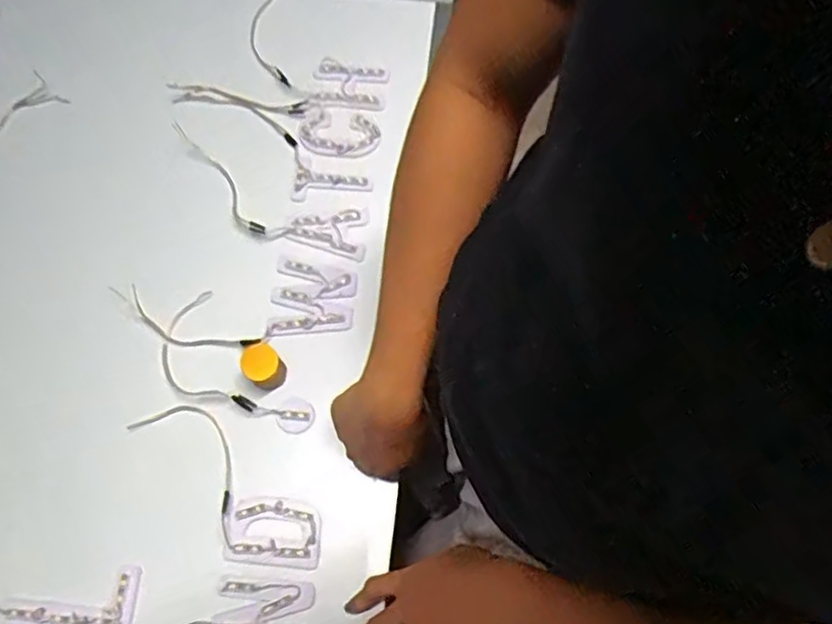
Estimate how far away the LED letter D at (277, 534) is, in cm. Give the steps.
Opposite edges: (222, 534), (320, 534)
True size ≈ 8.4 cm
Size in the image = 320 − 222 = 98 px
Focal length ≈ 670 px
Depth = focal length × true size / size in the image = 670 × 8.4 / 98 = 57.4 cm
